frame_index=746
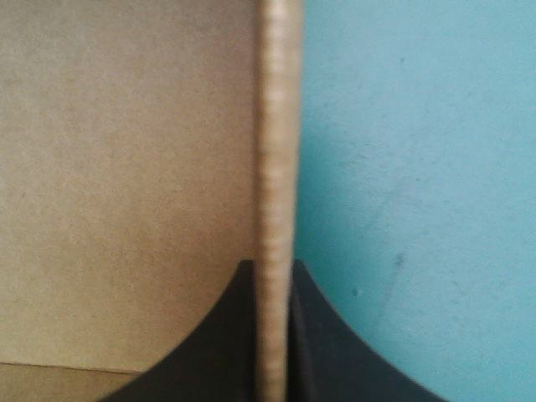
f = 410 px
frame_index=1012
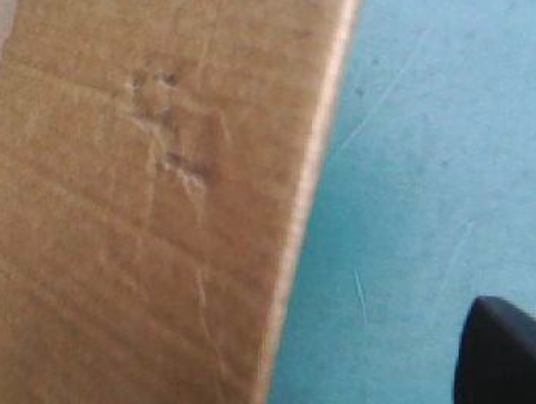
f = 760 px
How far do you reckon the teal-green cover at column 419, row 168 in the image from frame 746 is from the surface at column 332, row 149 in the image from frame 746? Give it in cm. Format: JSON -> {"result_cm": 6.2}
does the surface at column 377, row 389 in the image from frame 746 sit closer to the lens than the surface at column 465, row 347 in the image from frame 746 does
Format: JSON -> {"result": true}
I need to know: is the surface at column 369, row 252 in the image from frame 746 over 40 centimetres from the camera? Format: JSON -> {"result": false}
